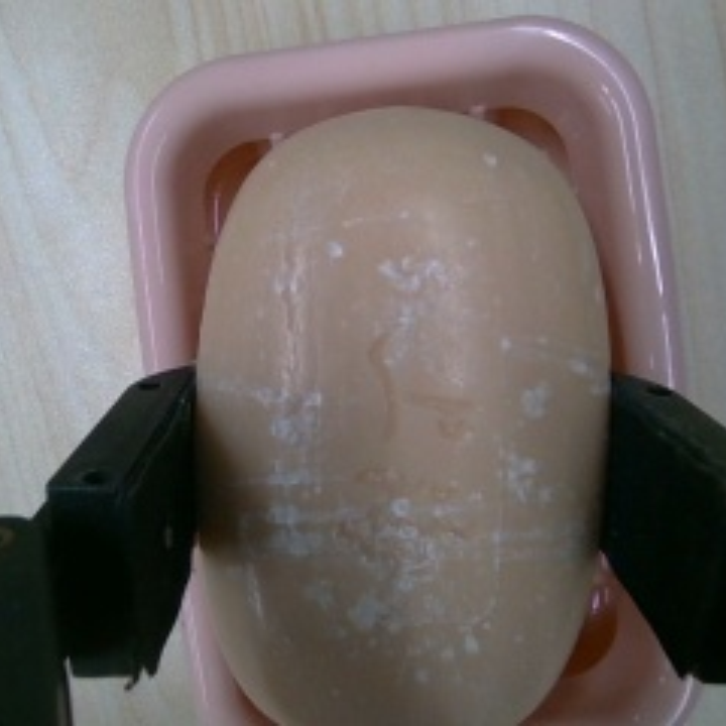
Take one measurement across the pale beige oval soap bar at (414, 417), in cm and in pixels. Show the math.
Physical span ≈ 4.9 cm
Edges: (198, 417), (603, 417)
Apparent span = 603 − 198 = 405 px
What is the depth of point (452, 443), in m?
0.072
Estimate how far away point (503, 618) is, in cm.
7.3
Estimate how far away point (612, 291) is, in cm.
10.6
